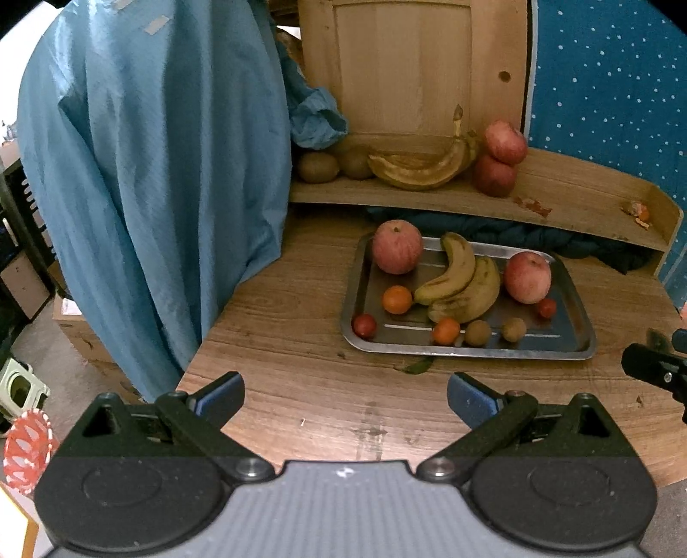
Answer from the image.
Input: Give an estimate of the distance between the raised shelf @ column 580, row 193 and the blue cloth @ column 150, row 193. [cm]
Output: ~62.9 cm
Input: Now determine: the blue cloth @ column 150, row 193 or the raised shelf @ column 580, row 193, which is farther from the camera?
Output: the raised shelf
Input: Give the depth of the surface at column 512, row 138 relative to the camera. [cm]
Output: ~35.8 cm
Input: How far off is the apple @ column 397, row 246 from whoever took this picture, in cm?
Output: ~38.5 cm
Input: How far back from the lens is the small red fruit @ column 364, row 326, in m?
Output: ~0.350 m
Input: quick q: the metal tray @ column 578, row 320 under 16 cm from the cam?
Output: no
